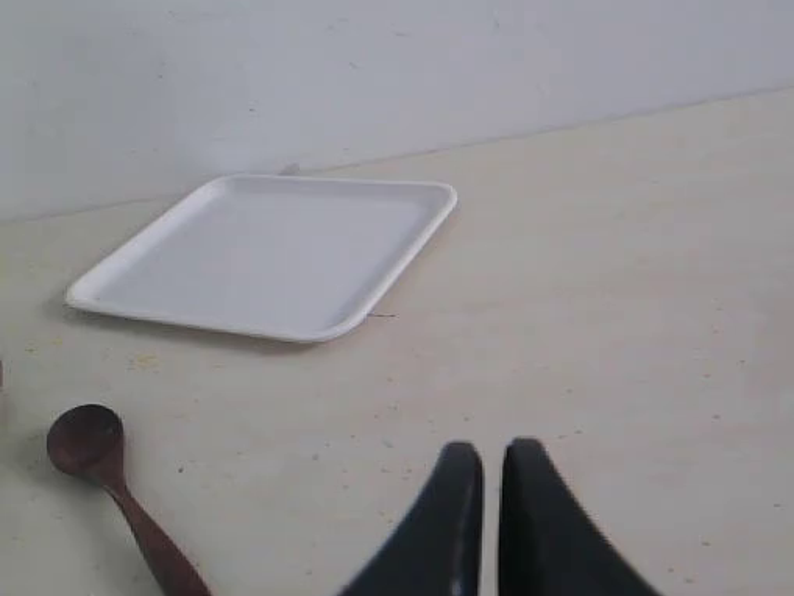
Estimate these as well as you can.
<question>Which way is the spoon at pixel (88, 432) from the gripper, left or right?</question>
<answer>Should be left.</answer>
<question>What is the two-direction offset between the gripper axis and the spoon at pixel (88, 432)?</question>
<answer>Move 8.9 inches left and 6.1 inches down.</answer>
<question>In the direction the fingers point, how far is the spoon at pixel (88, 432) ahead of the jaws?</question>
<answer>Approximately 11.1 inches.</answer>
